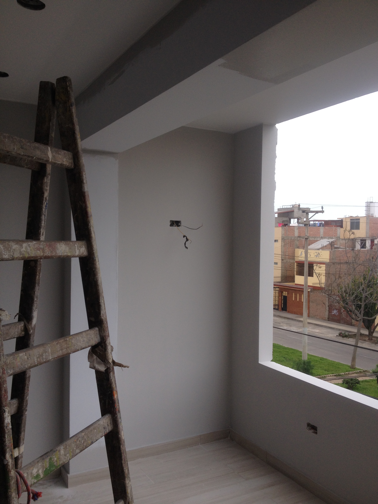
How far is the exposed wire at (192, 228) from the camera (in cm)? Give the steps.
Endpoints: (182, 226), (202, 224)
Actual size ~ 15.7 cm
Size in pixels = sqrt((202 - 182)**2 + (226 - 224)**2) = 20 px
Focal length ~ 510 px
Depth = focal length * actual size / size in pixels = 510 * 15.7 / 20 = 400.4 cm
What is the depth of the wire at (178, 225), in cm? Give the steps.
Endpoints: (170, 222), (187, 247)
Actual size ~ 23.5 cm
Size in pixels = sqrt((187 - 170)**2 + (247 - 222)**2) = 30 px
Depth = focal length * actual size / size in pixels = 510 * 23.5 / 30 = 399.5 cm
